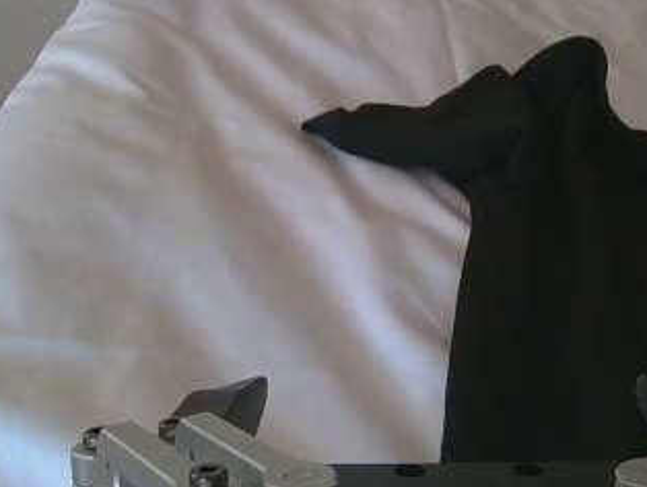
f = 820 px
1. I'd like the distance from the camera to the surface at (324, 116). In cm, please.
That's 52.1 cm.
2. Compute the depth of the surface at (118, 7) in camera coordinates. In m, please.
Its depth is about 0.617 m.
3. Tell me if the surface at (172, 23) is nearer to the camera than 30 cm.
No
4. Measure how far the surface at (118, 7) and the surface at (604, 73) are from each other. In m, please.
That's roughly 0.361 m.
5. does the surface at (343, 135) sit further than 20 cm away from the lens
Yes
